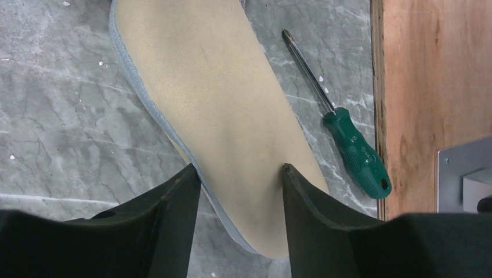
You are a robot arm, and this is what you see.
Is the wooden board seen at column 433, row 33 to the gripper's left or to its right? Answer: Right
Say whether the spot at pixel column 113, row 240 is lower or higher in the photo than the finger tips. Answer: Lower
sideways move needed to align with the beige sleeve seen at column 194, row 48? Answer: Left: 0.8 inches
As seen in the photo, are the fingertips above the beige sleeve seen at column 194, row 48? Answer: No
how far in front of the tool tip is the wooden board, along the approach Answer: 5.0 inches
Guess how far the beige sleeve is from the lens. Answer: 4.7 inches
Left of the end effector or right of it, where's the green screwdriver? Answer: Right
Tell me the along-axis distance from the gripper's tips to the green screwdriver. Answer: 1.2 inches
